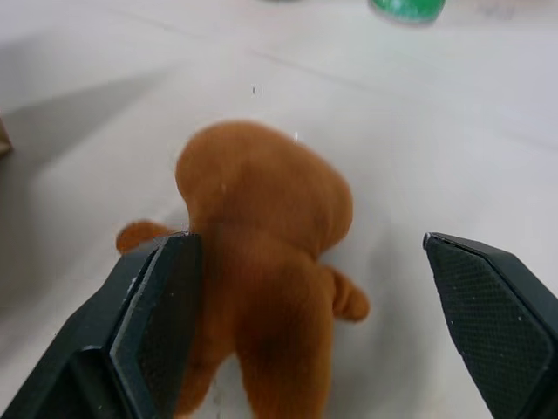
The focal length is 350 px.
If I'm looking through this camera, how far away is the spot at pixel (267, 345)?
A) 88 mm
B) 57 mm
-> A) 88 mm
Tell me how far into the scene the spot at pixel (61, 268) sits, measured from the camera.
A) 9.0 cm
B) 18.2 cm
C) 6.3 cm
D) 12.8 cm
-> D) 12.8 cm
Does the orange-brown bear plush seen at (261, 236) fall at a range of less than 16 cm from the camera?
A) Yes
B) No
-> A) Yes
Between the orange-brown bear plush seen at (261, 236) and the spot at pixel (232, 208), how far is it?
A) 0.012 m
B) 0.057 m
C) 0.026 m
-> A) 0.012 m
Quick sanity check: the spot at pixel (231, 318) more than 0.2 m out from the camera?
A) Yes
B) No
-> B) No
